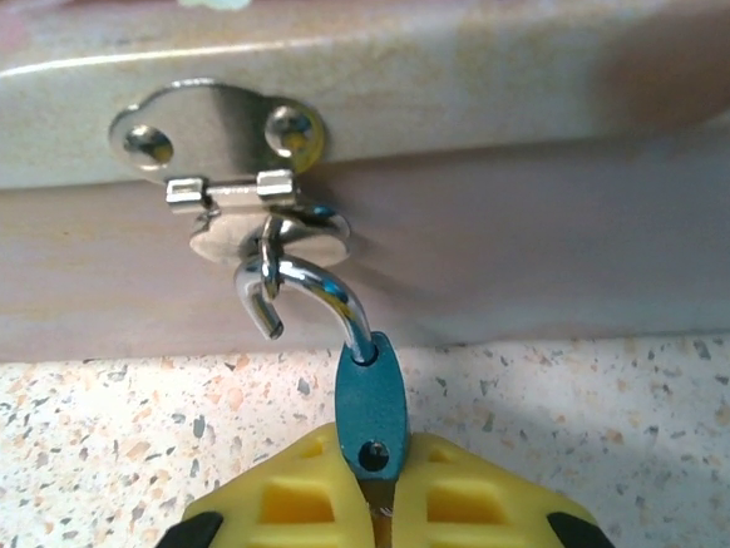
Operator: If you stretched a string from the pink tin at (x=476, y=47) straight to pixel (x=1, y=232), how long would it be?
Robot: 0.073 m
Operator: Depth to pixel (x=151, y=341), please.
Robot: 0.115 m
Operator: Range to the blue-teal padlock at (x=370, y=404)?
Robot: 0.079 m
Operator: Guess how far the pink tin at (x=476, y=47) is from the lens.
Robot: 0.046 m
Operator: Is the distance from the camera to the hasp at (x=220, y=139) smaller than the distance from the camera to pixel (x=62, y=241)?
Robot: Yes
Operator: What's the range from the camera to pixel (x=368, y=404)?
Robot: 0.079 m
